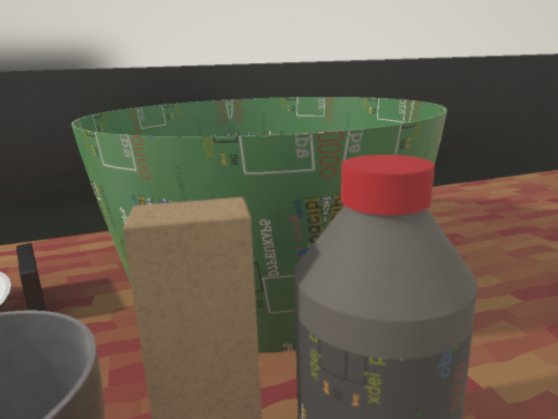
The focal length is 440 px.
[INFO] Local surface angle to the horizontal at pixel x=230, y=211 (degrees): 1
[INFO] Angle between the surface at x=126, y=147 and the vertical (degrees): 7
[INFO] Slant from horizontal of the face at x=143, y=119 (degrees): 83
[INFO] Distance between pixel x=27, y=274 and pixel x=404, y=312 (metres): 0.261
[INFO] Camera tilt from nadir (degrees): 72
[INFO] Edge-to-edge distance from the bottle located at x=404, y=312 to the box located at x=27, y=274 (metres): 0.204
